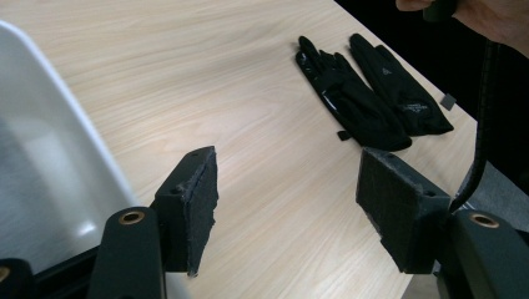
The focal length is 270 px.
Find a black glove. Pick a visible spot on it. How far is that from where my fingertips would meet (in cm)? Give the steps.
Where the fingertips would meet: at (287, 167), depth: about 11.4 cm
Black glove: at (412, 104), depth: about 40.7 cm
Forward = object depth - fingertip depth = 40.7 - 11.4 = 29.3 cm
Right of the fingertips: about 21.4 cm
Down from the fingertips: about -7.6 cm
Straight-line distance = sqrt(forward^2 + right^2 + down^2) = sqrt(29.3^2 + 21.4^2 + (-7.6)^2) = 37.1 cm
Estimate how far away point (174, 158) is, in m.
0.26
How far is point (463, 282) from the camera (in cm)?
6.1
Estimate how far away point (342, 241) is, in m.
0.27
